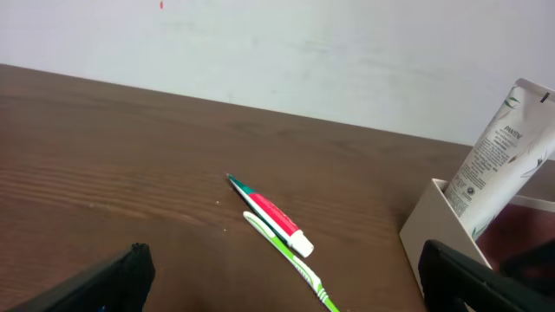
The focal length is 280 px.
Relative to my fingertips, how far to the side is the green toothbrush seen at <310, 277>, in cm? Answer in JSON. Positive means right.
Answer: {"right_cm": 3.1}
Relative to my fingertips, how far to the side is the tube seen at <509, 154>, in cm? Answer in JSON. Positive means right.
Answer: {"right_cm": 20.6}
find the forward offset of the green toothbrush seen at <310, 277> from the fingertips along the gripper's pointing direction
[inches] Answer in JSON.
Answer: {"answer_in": 4.9}
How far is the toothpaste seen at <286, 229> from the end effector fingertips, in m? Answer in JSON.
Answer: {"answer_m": 0.220}
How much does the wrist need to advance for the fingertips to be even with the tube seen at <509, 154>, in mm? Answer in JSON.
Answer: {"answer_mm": 155}
